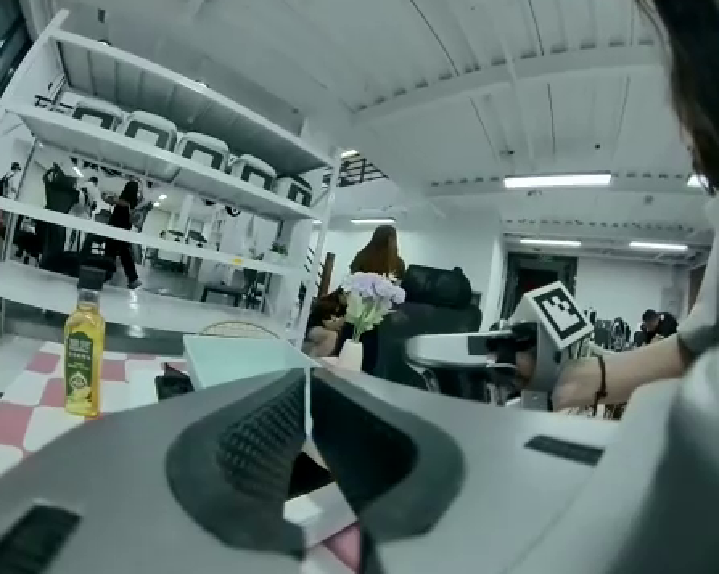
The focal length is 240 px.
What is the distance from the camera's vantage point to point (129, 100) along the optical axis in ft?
2.627

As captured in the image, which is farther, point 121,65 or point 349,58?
point 349,58

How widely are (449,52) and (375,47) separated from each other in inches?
23.26

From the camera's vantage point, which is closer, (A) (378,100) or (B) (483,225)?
(A) (378,100)

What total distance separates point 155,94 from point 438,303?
6.336ft

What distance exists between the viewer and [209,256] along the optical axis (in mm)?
1074

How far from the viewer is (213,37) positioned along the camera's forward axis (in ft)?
3.701

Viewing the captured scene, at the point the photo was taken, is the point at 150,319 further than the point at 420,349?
Yes

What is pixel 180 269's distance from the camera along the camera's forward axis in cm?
498.7

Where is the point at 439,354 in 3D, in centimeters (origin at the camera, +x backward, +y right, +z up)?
(-20.7, 6.8, -5.7)

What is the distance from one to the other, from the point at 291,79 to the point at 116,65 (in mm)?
1602

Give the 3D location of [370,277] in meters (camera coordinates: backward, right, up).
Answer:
(-0.591, 0.028, 0.023)

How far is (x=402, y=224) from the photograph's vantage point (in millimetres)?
5230

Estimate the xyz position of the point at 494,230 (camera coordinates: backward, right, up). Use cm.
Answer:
(-433.1, 254.9, 97.9)

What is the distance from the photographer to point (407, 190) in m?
3.640

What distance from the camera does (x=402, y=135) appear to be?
8.665ft

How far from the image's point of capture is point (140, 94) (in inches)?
30.45

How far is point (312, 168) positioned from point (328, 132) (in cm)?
76.0

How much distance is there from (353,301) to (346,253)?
4937 millimetres

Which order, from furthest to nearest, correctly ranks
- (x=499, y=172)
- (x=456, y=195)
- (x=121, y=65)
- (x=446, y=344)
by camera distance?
1. (x=456, y=195)
2. (x=499, y=172)
3. (x=121, y=65)
4. (x=446, y=344)

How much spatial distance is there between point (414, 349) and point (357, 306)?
0.362 m

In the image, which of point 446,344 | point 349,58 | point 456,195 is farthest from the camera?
point 456,195

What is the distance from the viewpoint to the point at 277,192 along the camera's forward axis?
1.505 metres
